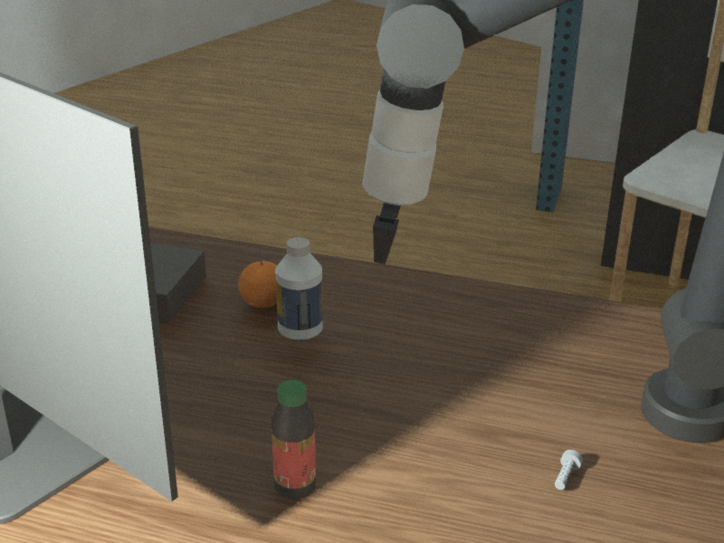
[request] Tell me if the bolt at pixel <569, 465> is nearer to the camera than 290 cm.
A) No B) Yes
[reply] B
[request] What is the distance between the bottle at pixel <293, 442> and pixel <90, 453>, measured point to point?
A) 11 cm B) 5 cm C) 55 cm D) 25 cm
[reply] D
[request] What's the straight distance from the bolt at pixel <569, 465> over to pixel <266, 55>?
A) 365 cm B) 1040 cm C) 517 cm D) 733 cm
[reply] A
